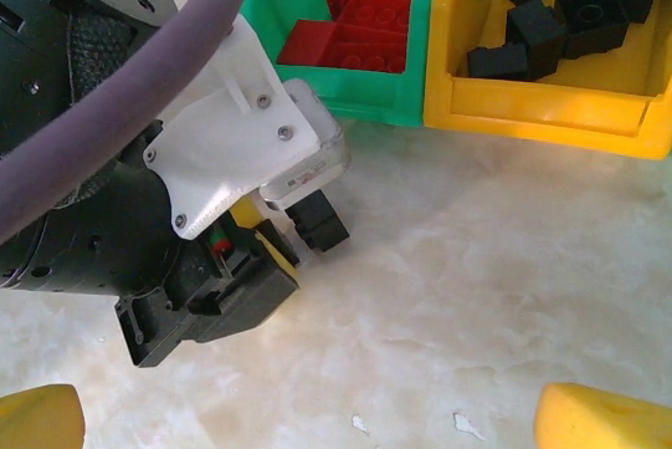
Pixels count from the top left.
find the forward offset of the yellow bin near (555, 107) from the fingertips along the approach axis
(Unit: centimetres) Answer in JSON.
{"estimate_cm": 17.7}
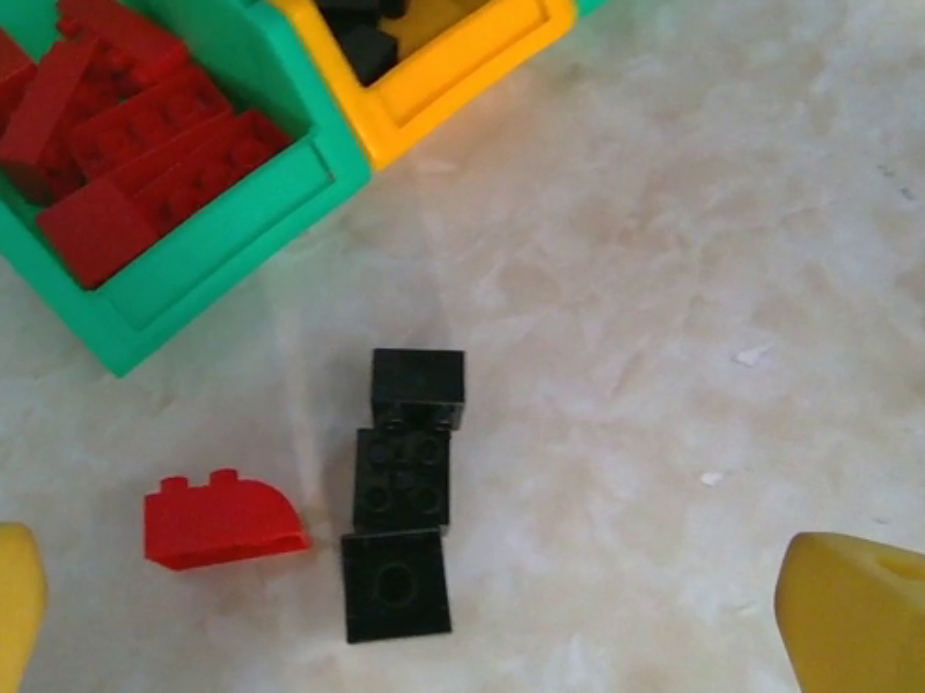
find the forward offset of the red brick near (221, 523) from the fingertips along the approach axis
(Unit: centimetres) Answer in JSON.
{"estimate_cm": 10.1}
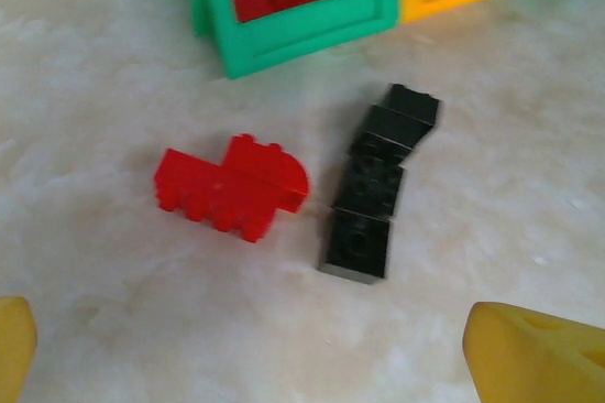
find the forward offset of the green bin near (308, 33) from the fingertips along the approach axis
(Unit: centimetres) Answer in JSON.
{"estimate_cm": 19.8}
